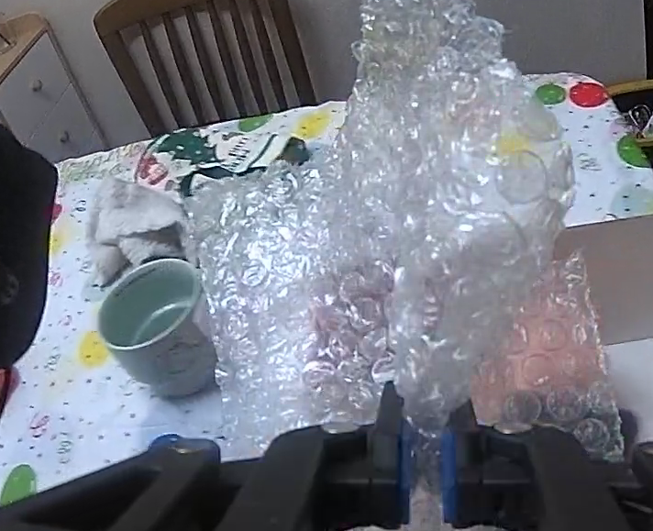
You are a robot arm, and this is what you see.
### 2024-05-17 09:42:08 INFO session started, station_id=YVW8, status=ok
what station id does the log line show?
YVW8

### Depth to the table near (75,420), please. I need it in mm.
around 533 millimeters

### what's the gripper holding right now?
it's pinching a piece of clear bubble wrap.

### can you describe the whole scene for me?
a gripper is working over a table covered with a white cloth that has colorful dots and balloon-like shapes on it. there's clear bubble wrap in the middle, a pale green cup and a crumpled whitish cloth to the left, and something pinkish under bubble wrap to the right. a wooden chair with a slatted back and a white set of drawers are in the background.

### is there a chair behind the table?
yes, a wooden one

